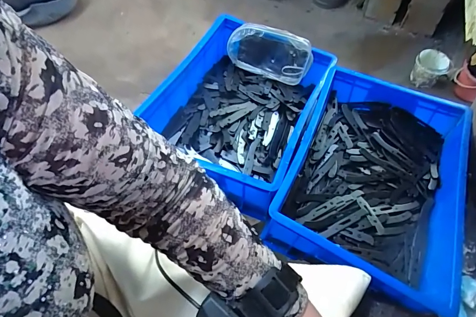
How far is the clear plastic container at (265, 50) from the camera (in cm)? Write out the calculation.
Edge pixels: (229, 38), (310, 65)
True size ≈ 20.5 cm
Size in pixels = √((310 - 229)² + (65 - 38)²) = 85 px
Focal length ≈ 320 px
Depth = focal length × true size / size in pixels = 320 × 20.5 / 85 = 77.2 cm
